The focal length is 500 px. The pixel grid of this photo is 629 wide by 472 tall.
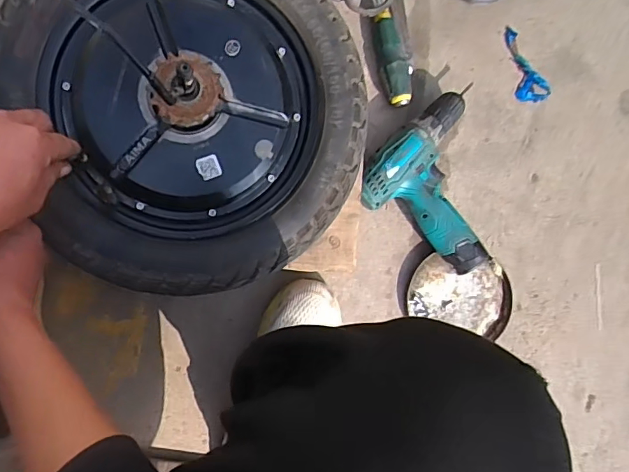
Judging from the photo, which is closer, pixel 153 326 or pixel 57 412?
pixel 57 412

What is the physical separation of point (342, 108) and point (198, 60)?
0.483 feet

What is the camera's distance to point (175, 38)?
46.5 centimetres

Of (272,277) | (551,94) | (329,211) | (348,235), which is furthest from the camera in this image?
(551,94)

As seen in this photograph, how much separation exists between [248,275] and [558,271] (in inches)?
17.80

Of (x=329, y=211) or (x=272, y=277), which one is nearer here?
(x=329, y=211)

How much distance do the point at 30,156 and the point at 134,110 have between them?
12.2 cm

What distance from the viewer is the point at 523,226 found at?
693 millimetres

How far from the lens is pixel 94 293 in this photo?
589 mm

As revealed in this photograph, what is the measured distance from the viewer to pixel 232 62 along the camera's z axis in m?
0.474

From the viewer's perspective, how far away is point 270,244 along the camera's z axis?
0.487 metres

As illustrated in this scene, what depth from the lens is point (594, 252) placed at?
0.702 m

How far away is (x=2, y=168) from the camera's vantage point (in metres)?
0.338

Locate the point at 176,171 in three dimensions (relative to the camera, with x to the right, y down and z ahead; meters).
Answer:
(-0.131, -0.061, 0.462)

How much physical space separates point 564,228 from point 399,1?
1.240 ft

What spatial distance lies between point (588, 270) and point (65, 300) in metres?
0.687

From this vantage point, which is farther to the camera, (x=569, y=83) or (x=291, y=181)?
(x=569, y=83)

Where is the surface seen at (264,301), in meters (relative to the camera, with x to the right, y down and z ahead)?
(-0.063, 0.082, 0.624)

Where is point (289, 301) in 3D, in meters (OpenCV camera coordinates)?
(-0.031, 0.078, 0.593)

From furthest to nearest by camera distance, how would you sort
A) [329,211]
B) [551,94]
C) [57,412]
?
[551,94]
[329,211]
[57,412]

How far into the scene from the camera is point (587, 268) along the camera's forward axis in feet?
2.305

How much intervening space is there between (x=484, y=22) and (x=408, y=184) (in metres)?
0.258

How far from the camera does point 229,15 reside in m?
0.491
